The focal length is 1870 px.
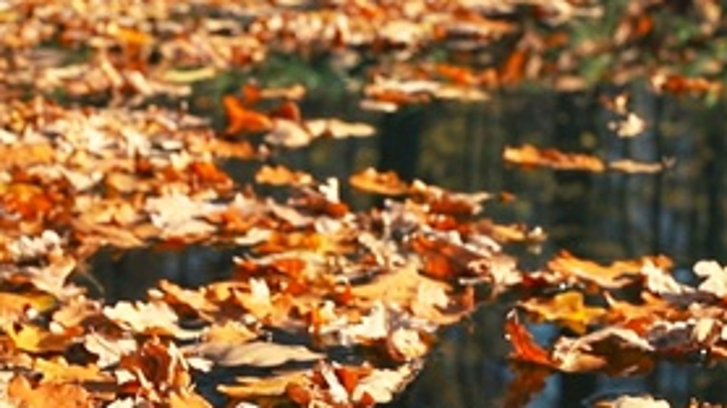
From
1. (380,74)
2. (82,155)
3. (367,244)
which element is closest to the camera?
(367,244)

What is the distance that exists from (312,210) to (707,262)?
1.11m

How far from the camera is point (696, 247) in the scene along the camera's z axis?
4441 mm

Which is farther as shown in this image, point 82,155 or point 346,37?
point 346,37

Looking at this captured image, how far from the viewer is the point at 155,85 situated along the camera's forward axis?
259 inches

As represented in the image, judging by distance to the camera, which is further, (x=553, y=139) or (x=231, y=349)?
(x=553, y=139)

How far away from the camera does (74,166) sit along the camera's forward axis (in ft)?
17.4

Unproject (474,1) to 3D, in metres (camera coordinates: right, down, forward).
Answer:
(0.51, -0.93, 8.56)

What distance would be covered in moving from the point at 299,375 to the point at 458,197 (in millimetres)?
1399

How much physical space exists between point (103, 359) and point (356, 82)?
3.19 meters

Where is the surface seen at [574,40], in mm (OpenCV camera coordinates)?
(858, -666, 7592)

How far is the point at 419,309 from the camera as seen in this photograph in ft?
12.8

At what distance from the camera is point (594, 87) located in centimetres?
655

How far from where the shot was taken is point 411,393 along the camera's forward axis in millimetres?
3503

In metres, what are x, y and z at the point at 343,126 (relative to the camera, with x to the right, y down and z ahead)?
(-0.06, -0.24, 5.83)

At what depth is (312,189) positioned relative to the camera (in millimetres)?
5018

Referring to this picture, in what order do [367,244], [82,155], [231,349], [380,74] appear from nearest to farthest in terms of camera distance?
[231,349] → [367,244] → [82,155] → [380,74]

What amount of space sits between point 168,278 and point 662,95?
2693mm

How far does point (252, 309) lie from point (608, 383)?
0.78 meters

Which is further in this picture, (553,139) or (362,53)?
(362,53)

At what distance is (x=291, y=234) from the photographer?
448cm

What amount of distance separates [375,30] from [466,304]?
3900 mm

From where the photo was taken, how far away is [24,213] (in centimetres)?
471
